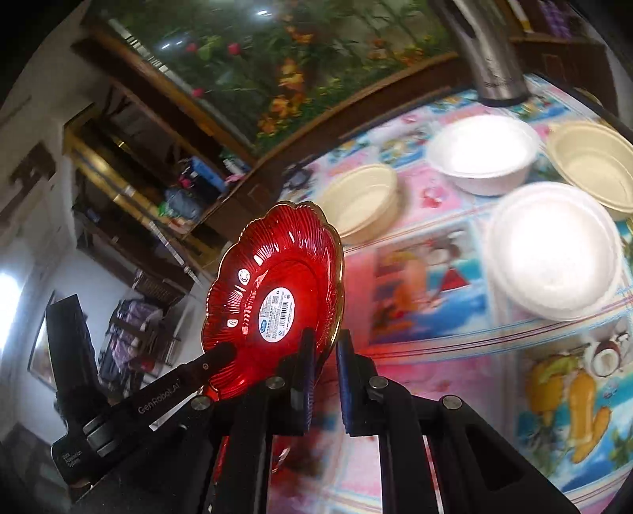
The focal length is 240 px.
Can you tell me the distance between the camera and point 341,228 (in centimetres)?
37.8

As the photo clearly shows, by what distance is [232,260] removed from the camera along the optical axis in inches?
8.39

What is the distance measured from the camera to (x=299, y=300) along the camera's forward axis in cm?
16.8

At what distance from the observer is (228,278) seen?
0.695 feet

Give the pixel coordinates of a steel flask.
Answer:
(492, 59)

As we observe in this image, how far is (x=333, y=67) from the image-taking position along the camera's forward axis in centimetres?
92.1

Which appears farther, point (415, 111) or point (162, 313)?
point (162, 313)

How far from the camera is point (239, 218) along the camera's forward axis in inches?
63.19

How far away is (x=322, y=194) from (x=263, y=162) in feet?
3.864

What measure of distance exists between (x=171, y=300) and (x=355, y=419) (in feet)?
14.340

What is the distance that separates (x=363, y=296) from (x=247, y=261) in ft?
0.450

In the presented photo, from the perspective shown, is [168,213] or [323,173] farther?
[168,213]

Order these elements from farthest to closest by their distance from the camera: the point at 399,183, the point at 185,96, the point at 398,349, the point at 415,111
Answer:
the point at 185,96
the point at 415,111
the point at 399,183
the point at 398,349

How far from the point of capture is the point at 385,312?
246 mm

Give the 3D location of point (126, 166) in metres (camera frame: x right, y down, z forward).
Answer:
(-1.778, -0.957, 1.505)

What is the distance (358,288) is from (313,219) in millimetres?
146

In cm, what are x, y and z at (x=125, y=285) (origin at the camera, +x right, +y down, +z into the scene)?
(-393.8, 26.4, 367.7)

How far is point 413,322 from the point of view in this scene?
0.718 feet
